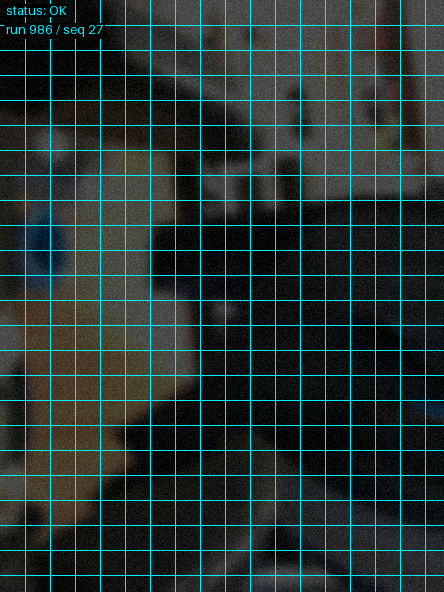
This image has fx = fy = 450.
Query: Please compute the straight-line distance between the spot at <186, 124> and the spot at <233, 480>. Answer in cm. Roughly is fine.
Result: 7 cm
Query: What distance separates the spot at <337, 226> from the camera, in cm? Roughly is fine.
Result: 49 cm
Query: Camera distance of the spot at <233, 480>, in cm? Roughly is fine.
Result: 9 cm
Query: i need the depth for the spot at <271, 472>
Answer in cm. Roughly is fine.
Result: 9 cm
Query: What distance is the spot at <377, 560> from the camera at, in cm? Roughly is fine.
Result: 26 cm
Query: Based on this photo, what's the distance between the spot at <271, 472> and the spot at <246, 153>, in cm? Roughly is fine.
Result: 7 cm
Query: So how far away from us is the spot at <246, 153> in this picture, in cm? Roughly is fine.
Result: 9 cm
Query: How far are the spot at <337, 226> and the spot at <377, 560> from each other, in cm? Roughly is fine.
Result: 33 cm
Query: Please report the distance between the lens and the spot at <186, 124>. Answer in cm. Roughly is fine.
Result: 7 cm
